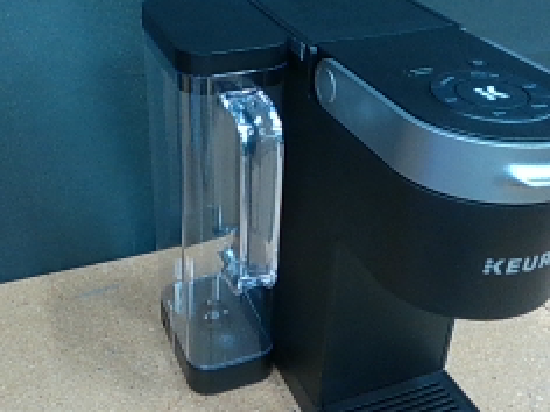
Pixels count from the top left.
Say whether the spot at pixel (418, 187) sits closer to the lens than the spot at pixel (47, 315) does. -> Yes.
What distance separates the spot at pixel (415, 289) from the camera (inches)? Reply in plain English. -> Around 16.0 inches.
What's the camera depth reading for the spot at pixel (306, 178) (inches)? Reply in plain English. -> Around 19.3 inches.
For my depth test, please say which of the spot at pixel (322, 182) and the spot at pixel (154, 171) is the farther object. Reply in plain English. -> Farther: the spot at pixel (154, 171)
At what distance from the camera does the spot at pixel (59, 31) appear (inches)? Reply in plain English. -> Around 24.1 inches.
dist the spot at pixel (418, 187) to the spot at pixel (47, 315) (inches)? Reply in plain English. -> ~17.1 inches
